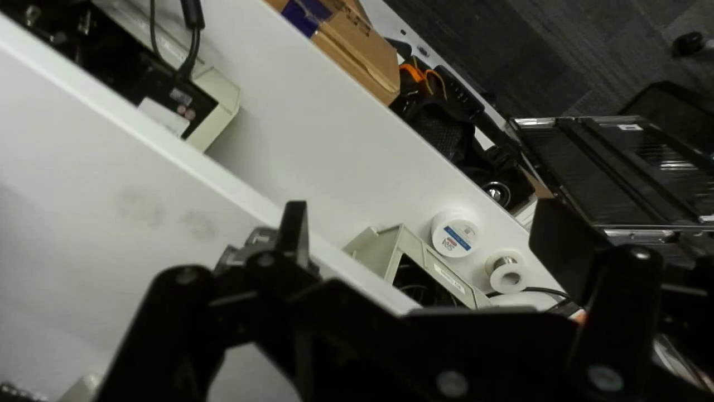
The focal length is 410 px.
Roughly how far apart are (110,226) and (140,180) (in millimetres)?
40

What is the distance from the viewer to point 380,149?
586 millimetres

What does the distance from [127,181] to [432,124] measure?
0.664m

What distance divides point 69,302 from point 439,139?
0.682m

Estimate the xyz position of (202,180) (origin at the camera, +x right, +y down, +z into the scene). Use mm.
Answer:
(-79, -11, 204)

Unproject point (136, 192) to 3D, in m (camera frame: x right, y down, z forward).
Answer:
(-0.115, -0.005, 0.212)

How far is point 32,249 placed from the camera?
241 millimetres

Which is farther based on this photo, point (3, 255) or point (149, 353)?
point (3, 255)

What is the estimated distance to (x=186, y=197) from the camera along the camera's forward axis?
21.0cm

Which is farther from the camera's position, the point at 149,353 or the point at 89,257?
the point at 89,257

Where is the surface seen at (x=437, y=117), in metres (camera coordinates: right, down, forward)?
(0.155, -0.169, 0.814)

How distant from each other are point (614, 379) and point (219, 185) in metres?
0.184

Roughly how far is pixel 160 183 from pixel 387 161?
1.357 ft

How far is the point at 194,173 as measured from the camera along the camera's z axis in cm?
20.3

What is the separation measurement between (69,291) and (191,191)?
0.123 meters

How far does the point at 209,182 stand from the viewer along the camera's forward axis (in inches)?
8.09

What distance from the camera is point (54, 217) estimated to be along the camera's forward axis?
0.740ft

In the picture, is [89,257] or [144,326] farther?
[89,257]

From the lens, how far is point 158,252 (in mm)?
231

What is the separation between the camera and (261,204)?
21.9cm

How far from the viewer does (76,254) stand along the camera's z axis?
239 mm
